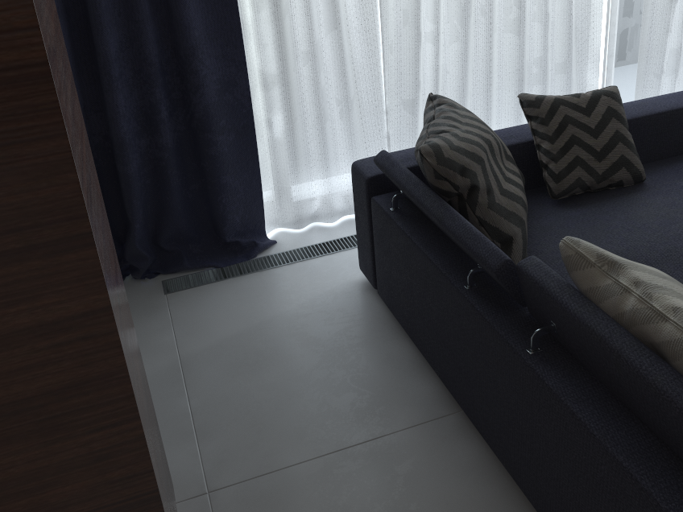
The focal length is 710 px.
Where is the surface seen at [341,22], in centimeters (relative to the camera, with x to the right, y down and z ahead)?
(0, -94, 280)

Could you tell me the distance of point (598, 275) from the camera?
1.54m

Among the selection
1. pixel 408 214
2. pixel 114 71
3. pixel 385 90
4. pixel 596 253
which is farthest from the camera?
pixel 385 90

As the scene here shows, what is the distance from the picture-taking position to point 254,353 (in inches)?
97.8

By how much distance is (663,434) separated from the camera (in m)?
1.39

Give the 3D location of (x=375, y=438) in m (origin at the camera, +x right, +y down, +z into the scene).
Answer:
(0.10, 0.52, 2.11)

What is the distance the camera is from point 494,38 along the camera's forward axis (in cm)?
310

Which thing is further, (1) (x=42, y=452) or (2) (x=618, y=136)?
(2) (x=618, y=136)

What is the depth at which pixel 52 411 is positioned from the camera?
1.26m

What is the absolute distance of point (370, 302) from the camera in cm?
269

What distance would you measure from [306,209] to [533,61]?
126 cm

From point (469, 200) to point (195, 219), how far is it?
53.5 inches

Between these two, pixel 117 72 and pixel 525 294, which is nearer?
pixel 525 294

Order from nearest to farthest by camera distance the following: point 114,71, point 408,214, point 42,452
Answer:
point 42,452, point 408,214, point 114,71

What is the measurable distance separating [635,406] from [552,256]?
0.84 meters

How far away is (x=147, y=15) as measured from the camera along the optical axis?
2.51 metres

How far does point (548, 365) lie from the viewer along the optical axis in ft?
5.37

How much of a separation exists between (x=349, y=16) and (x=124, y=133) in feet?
3.37

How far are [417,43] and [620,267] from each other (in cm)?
173

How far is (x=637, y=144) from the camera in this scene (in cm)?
279

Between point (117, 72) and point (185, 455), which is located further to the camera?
point (117, 72)

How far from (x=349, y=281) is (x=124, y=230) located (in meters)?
0.95

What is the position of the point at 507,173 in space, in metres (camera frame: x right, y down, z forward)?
(0.53, -0.26, 2.26)
